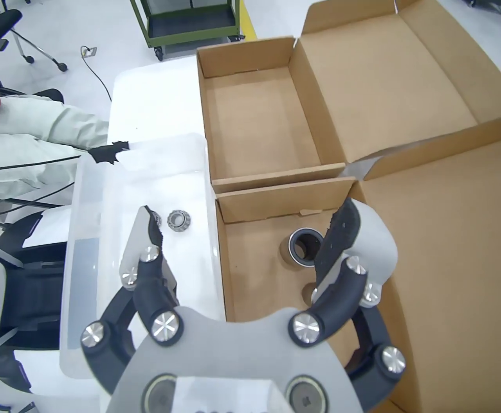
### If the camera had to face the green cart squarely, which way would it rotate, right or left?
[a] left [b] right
a

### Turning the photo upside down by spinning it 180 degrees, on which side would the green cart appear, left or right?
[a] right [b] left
a

